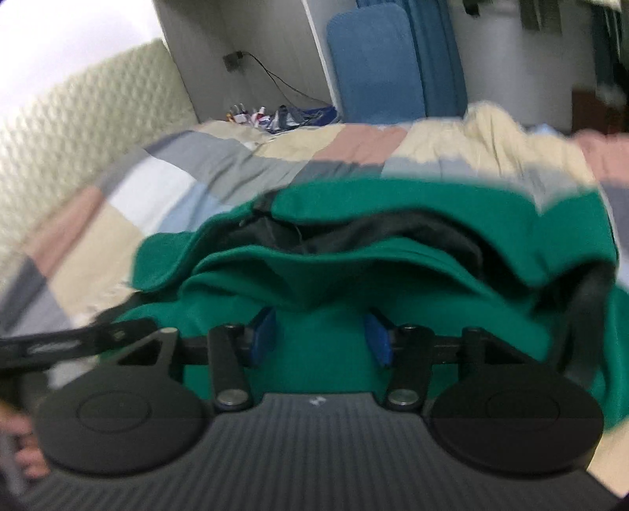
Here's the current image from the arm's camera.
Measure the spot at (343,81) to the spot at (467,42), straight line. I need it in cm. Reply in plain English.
About 107.3 centimeters, straight-line.
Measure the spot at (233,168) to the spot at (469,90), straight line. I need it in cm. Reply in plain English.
About 178.9 centimeters, straight-line.
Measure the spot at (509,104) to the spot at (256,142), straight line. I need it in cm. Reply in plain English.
About 180.4 centimeters, straight-line.
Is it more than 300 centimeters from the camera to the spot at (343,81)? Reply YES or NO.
NO
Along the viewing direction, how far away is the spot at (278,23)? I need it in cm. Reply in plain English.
About 102.3 centimeters from the camera.
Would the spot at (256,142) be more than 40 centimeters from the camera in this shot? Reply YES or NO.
YES
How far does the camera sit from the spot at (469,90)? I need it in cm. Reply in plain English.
About 159.6 centimeters.
